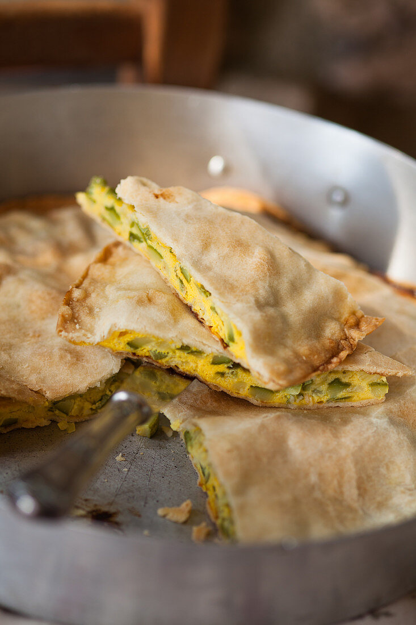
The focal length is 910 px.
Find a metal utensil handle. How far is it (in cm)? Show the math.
Position in the image: (78, 459)
Edges: (21, 513), (142, 398)
Size in the image = √((142 - 21)² + (513 - 398)²) = 167 px
Real size ≈ 5.5 cm
Depth = focal length × real size / size in the image = 910 × 5.5 / 167 = 30.0 cm
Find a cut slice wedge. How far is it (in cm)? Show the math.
Position in the image: (187, 344)
Edges: (67, 294), (382, 399)
Size in the image = √((382 - 67)² + (399 - 294)²) = 332 px
Real size ≈ 14.1 cm
Depth = focal length × real size / size in the image = 910 × 14.1 / 332 = 38.6 cm
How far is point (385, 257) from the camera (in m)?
0.49
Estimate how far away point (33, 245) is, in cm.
47.1
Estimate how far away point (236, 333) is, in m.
0.37
